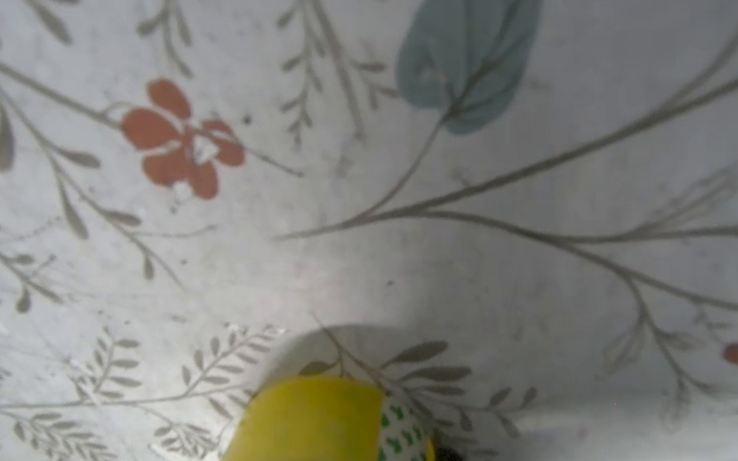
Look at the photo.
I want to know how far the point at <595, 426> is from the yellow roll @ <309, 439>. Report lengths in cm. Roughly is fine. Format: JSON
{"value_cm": 6}
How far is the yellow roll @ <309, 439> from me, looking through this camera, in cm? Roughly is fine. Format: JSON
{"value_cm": 8}
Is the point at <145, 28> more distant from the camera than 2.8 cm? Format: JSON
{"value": true}
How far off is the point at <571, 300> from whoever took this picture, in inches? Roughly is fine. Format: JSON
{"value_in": 3}
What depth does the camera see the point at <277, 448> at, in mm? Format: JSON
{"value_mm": 79}
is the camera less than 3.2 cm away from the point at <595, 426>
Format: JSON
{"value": false}
